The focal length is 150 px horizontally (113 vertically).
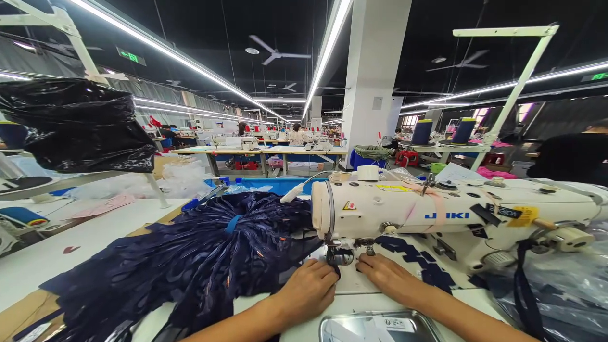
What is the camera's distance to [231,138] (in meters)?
2.112

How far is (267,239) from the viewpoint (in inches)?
13.20

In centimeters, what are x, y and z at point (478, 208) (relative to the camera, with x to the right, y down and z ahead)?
(27.3, 7.8, 22.2)

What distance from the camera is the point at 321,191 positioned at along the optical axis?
0.803 ft

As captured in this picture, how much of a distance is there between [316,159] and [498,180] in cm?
214.4

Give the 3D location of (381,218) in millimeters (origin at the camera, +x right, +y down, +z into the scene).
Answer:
(118, 96, 225)

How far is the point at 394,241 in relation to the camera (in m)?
0.391

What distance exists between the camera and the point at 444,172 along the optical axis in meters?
0.652

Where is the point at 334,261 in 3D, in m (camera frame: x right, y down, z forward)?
(0.069, 0.275, 0.345)

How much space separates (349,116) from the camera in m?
2.569

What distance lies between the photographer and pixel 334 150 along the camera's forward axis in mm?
2068

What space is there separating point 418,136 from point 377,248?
48.6 centimetres

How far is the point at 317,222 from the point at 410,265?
0.933 ft

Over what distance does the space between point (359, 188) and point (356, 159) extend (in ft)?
8.742

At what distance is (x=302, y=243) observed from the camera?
393 millimetres

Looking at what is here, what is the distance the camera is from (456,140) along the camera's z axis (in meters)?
0.510

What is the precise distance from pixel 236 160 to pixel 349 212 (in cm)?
364.3

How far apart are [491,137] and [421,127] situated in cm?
26.3
